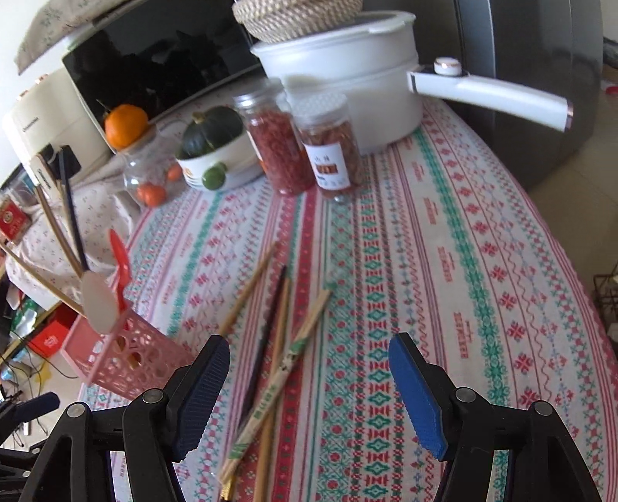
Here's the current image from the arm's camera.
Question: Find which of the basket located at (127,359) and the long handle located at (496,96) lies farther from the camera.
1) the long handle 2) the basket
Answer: 1)

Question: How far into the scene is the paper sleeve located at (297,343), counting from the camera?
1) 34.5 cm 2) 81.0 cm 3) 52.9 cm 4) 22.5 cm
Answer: 4)

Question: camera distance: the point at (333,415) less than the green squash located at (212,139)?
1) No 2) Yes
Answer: 2)

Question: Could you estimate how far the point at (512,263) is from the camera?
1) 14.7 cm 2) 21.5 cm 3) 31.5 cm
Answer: 2)

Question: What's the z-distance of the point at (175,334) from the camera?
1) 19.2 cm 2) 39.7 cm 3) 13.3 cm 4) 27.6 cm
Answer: 4)

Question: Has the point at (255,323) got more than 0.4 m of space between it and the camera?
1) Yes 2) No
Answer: 2)

